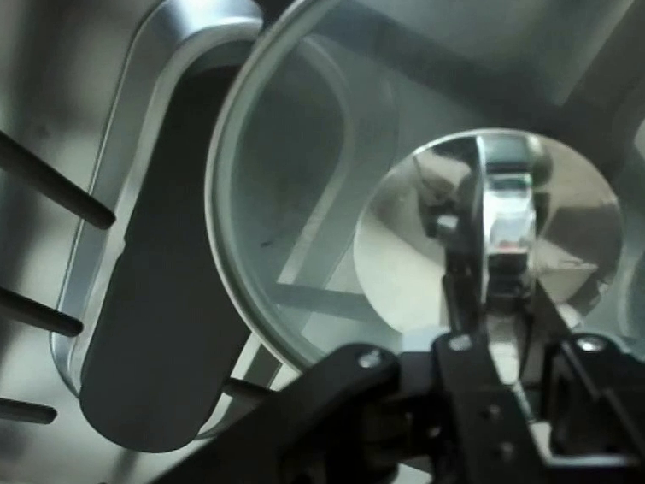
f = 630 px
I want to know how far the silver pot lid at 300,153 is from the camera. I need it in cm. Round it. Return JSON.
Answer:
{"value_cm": 18}
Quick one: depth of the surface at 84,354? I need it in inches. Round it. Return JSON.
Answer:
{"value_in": 13}
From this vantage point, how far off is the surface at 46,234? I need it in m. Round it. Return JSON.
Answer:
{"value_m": 0.32}
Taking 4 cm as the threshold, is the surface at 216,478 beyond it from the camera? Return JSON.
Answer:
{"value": true}
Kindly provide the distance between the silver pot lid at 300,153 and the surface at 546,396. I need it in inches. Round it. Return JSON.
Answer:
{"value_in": 4}
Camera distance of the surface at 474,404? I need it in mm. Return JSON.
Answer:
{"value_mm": 98}
